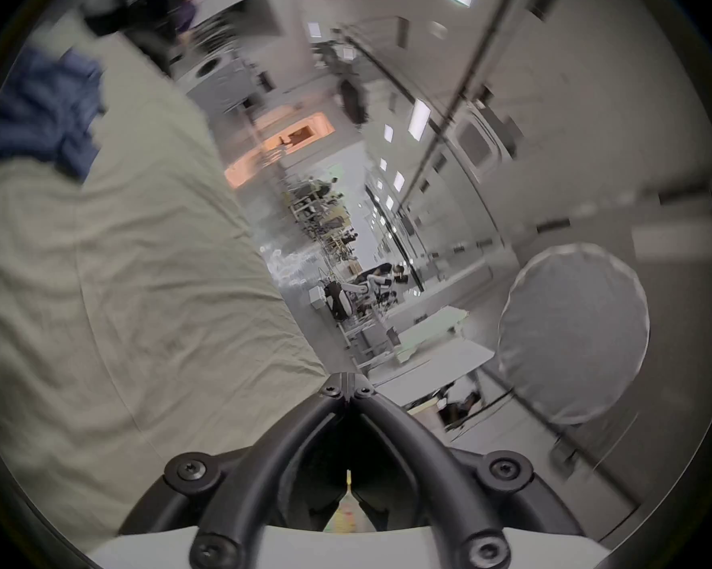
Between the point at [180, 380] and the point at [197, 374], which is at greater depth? the point at [197, 374]
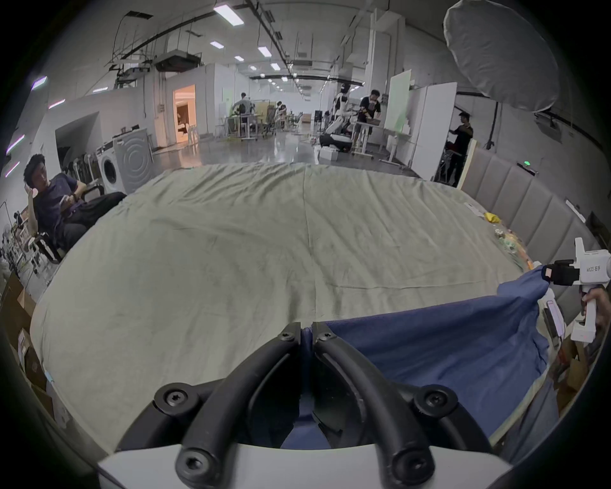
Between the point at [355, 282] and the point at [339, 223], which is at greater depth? the point at [339, 223]
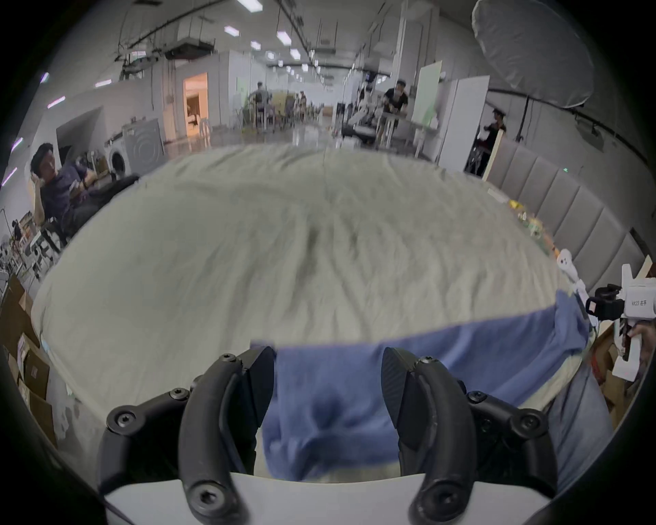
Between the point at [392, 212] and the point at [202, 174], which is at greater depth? the point at [202, 174]
